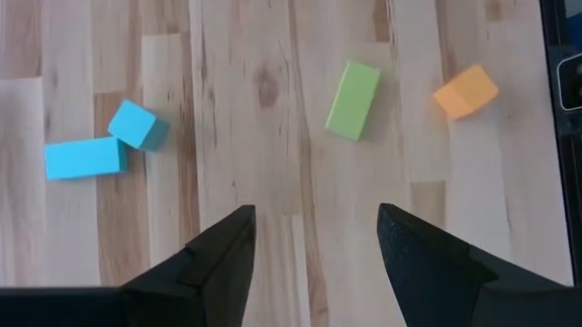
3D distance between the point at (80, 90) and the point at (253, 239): 27 cm
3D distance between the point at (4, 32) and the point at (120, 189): 18 cm
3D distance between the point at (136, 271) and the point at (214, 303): 25 cm
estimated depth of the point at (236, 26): 29 cm
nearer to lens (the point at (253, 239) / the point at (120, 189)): the point at (253, 239)
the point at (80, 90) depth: 28 cm
